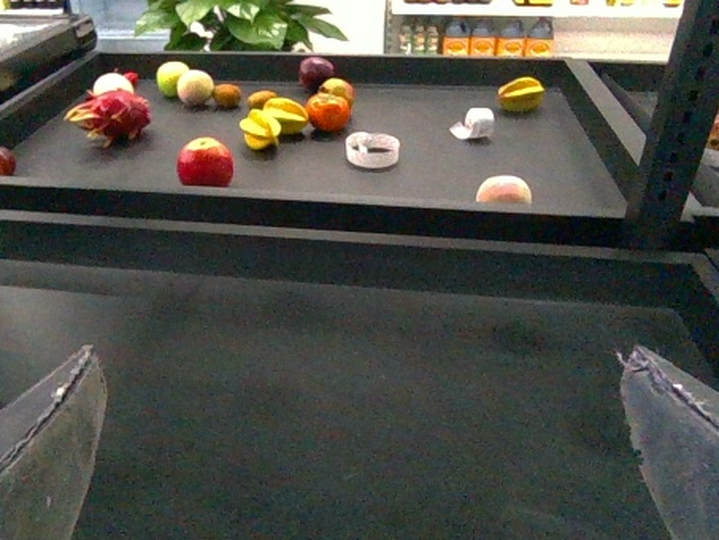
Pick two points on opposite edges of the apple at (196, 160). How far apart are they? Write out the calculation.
Real size ≈ 9.0 cm
Endpoints: (178, 160), (232, 162)
Apparent size = sqrt((232 - 178)^2 + (162 - 160)^2) = 54 px
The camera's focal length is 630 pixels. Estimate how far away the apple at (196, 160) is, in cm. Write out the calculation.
Distance from the camera = focal length * real size / apparent size = 630 * 9.0 / 54 = 105.0 cm
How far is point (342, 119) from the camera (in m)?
1.272
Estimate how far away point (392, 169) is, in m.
1.131
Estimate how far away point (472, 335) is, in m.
0.739
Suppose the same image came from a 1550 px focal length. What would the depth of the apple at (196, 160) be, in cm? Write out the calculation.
Distance from the camera = focal length * real size / apparent size = 1550 * 9.0 / 54 = 258.3 cm
